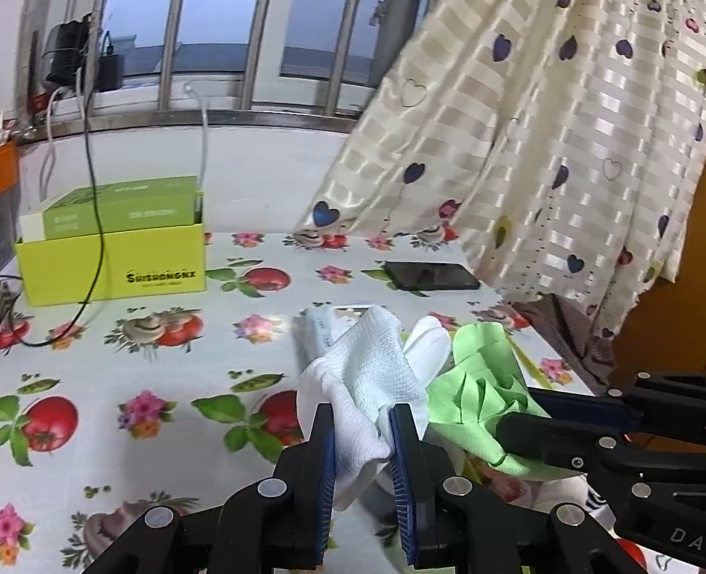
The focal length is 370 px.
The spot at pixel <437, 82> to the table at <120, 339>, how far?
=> 60.0 cm
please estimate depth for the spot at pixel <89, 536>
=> 17.3 cm
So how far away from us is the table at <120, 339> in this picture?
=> 36.0 cm
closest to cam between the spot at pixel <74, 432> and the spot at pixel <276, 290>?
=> the spot at pixel <74, 432>
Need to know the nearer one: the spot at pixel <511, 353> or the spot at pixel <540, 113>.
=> the spot at pixel <511, 353>
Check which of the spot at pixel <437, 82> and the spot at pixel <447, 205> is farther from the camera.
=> the spot at pixel <447, 205>
